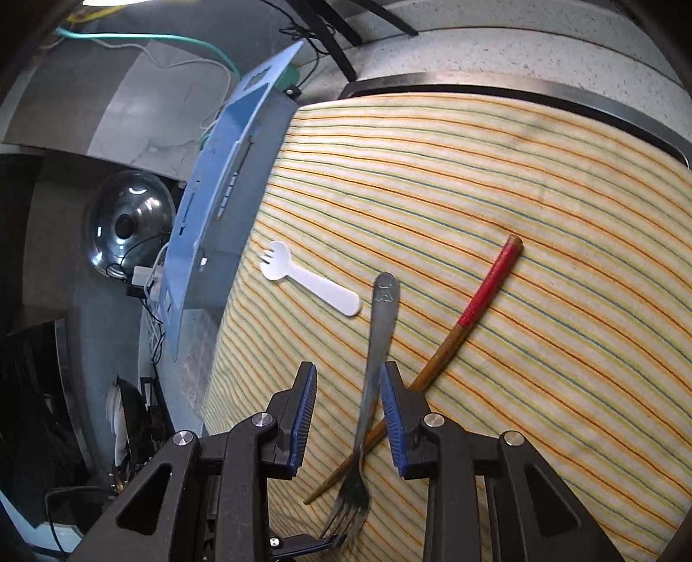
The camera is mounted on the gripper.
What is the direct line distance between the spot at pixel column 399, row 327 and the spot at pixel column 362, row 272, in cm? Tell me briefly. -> It comes to 4.0 centimeters.
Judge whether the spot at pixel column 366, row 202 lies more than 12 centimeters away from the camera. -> Yes
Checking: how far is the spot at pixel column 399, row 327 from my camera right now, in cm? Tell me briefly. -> Somewhere near 13.6 centimeters.
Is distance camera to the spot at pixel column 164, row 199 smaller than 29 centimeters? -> No
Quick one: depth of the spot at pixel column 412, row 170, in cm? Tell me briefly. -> I'd say 13.9 centimeters.
